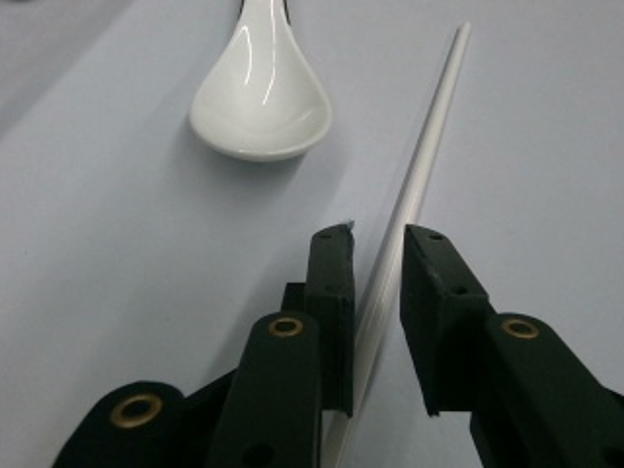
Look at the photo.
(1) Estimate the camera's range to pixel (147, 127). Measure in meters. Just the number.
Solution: 0.147
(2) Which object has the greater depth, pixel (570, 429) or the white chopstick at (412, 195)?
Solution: white chopstick at (412, 195)
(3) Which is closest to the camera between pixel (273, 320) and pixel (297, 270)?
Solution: pixel (273, 320)
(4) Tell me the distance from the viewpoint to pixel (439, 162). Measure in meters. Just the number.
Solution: 0.146
